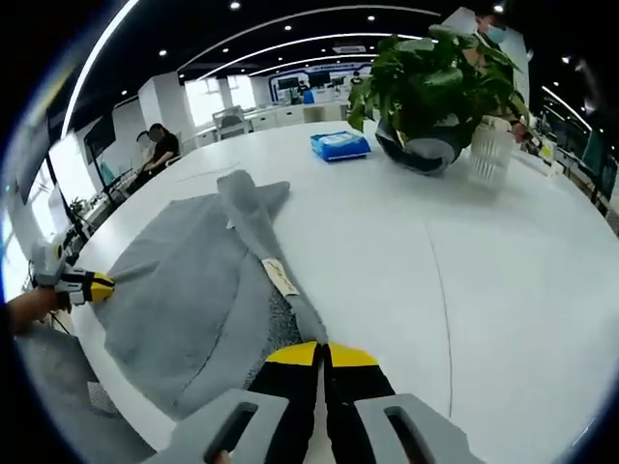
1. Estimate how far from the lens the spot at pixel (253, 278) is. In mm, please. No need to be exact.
Measured from the camera, the spot at pixel (253, 278) is 191 mm away.
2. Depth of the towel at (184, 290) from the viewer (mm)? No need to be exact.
From the look of it, the towel at (184, 290) is 175 mm from the camera.
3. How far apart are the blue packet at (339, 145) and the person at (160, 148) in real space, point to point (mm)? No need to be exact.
Between the blue packet at (339, 145) and the person at (160, 148), the distance is 2605 mm.
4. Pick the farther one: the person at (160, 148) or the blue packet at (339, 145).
Seen from the camera, of the person at (160, 148) and the blue packet at (339, 145) the further one is the person.
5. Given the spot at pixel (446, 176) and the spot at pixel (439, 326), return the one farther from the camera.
Ranking the spot at pixel (446, 176) and the spot at pixel (439, 326) by depth, the farther comes out as the spot at pixel (446, 176).
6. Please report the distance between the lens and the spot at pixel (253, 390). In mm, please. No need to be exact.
The camera sees the spot at pixel (253, 390) at a depth of 61 mm.
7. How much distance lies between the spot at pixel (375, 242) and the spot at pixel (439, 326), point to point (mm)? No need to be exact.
The estimated distance from the spot at pixel (439, 326) to the spot at pixel (375, 242) is 113 mm.
